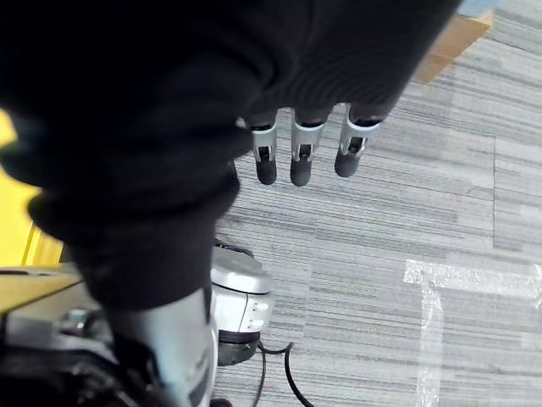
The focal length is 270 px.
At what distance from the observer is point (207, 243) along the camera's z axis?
0.096 meters

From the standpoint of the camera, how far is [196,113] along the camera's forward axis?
0.062 metres

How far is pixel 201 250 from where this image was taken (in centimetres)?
9.4

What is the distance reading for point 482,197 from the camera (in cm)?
68.6

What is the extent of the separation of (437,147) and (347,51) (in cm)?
76.9

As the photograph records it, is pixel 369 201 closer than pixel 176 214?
No

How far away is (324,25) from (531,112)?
3.437 ft

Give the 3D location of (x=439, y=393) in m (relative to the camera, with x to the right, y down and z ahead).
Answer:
(0.415, 0.405, 0.607)

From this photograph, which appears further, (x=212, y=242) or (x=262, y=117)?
(x=262, y=117)

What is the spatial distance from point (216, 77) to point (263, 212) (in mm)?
554

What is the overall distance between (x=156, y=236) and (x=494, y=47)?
109.9cm

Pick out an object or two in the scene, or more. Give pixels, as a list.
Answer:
- grey carpet floor (406,220)

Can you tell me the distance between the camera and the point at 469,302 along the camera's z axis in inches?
25.37

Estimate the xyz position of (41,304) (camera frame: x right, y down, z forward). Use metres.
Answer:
(-0.104, 0.043, 0.129)

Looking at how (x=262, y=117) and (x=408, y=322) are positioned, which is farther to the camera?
(x=408, y=322)

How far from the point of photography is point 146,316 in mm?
96

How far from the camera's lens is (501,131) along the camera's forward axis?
28.35 inches

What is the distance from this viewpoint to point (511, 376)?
2.077 ft
